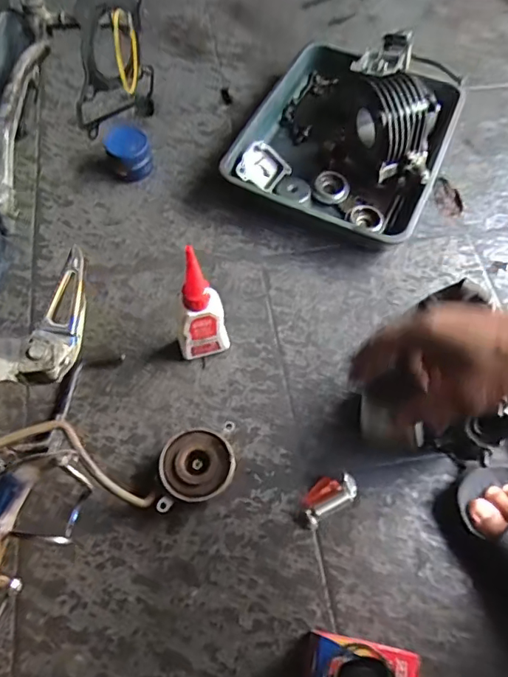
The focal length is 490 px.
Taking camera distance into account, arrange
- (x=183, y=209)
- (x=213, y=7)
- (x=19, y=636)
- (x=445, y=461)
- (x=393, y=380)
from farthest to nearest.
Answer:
(x=213, y=7)
(x=183, y=209)
(x=445, y=461)
(x=19, y=636)
(x=393, y=380)

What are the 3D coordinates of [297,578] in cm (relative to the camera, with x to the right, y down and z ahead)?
(4.3, 23.8, 48.9)

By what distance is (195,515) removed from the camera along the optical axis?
1.681ft

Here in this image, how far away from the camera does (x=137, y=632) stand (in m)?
0.462

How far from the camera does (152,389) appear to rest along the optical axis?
1.899ft

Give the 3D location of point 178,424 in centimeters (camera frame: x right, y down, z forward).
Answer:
(-8.6, 9.7, 55.9)

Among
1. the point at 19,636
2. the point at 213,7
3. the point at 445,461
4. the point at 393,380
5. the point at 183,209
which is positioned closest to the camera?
the point at 393,380

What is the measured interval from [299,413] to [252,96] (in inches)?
22.88

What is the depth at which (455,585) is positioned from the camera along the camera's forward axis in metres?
0.487

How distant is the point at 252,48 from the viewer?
914 millimetres

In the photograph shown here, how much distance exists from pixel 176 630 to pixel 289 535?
0.452 ft

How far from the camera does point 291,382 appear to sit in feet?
1.917

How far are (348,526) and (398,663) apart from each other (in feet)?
0.431

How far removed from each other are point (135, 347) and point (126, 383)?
47mm

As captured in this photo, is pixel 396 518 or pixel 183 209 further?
pixel 183 209

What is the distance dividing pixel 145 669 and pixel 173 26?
1.035 m

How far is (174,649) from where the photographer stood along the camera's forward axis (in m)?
0.458

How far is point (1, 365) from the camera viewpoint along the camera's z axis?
0.317 m

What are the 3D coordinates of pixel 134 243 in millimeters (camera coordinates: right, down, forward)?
(-166, -131, 683)

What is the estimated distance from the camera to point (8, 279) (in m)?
0.654

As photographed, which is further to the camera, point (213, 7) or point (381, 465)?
point (213, 7)

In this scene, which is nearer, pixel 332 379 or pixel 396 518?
pixel 396 518

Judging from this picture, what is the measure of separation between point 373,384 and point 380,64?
0.556 metres
